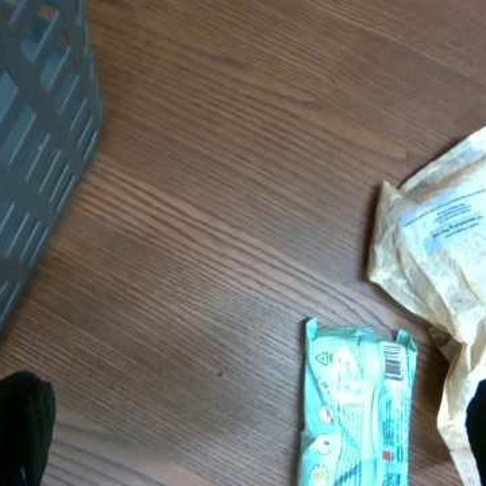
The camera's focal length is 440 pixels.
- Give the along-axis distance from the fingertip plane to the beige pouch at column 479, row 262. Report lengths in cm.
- Around 18.4 cm forward.
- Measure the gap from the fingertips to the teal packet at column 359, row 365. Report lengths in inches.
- The gap is 8.5 in.
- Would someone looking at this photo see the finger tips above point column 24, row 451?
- Yes.
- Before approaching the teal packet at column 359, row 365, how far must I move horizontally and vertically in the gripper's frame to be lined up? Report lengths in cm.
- The gripper should go 7.0 cm right and 13.0 cm down.
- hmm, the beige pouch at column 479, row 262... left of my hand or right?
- From what I can see, right.
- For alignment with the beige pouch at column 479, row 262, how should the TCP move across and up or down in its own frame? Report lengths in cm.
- The in-plane displacement from the gripper axis to the beige pouch at column 479, row 262 amounts to 14.9 cm right and 6.6 cm down.
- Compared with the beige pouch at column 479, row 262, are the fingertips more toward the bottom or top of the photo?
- The fingertips are nearer the bottom of the photo than the beige pouch at column 479, row 262.
